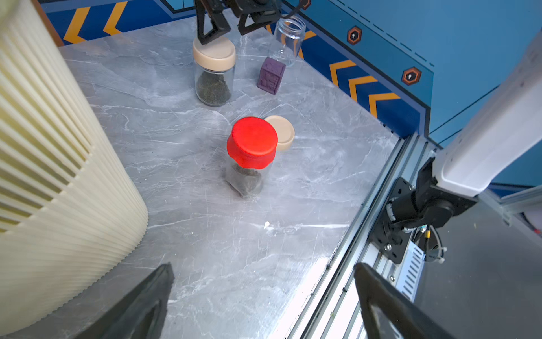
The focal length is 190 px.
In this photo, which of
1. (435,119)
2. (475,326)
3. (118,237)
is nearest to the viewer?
(118,237)

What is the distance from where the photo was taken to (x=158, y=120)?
39.2cm

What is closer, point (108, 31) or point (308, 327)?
point (308, 327)

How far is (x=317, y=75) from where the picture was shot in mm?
604

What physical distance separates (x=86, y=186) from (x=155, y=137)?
259 millimetres

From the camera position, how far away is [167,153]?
362mm

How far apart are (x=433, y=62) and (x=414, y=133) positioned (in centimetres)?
18.5

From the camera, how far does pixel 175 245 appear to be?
0.296 meters

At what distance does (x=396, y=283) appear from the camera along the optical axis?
1.149 feet

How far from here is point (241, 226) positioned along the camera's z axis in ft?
1.089

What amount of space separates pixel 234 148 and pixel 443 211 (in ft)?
1.133

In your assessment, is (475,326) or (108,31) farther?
(108,31)

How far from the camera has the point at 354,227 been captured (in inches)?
15.11

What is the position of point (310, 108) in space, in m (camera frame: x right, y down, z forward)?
(0.126, -0.150, 0.522)

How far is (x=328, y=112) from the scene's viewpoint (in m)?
0.531

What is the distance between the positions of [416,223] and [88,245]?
489 mm

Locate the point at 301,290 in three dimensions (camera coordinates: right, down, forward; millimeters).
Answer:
(58, 189, 308)
